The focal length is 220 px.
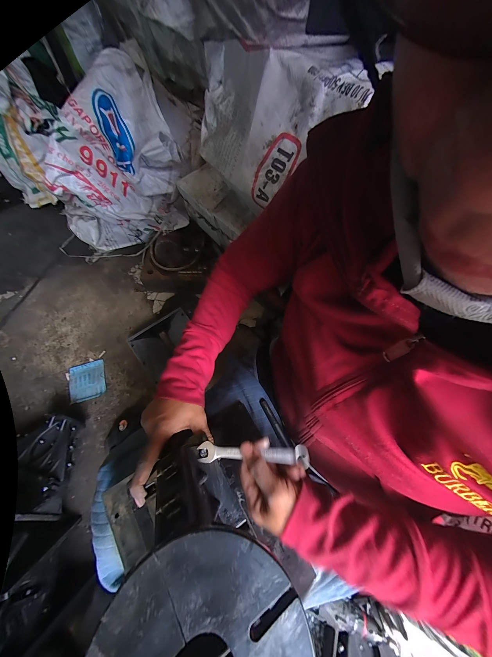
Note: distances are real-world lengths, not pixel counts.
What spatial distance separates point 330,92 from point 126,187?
2.415 ft

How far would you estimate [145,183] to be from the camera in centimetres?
78.9

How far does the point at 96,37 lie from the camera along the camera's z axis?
100.7 cm

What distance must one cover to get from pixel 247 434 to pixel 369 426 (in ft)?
0.70

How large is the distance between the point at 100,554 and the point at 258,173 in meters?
0.69

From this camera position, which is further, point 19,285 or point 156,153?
point 19,285

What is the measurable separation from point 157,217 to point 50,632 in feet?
3.77

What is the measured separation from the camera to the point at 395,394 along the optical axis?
184 millimetres

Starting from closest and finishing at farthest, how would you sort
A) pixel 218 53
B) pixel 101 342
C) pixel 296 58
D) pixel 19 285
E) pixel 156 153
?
pixel 296 58, pixel 218 53, pixel 156 153, pixel 101 342, pixel 19 285

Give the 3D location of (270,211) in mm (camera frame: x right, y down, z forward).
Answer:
(30, -144, 270)

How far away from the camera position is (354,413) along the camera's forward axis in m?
0.20

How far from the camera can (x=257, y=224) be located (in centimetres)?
30.1

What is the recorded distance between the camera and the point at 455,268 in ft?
0.31

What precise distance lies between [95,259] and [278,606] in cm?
130.4

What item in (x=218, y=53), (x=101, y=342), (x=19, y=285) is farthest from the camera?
(x=19, y=285)

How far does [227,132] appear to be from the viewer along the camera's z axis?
486mm

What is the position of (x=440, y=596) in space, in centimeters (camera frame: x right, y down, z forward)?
(17.1, 23.6, 19.4)

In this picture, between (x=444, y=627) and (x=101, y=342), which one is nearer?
(x=444, y=627)

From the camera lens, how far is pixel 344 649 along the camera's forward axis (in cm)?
47.1

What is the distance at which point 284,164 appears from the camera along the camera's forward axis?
16.90 inches

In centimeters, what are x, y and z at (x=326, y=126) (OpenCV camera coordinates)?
(7.2, -17.9, 19.5)

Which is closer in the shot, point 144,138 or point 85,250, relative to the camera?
point 144,138

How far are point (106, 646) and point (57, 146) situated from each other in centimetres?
100.3
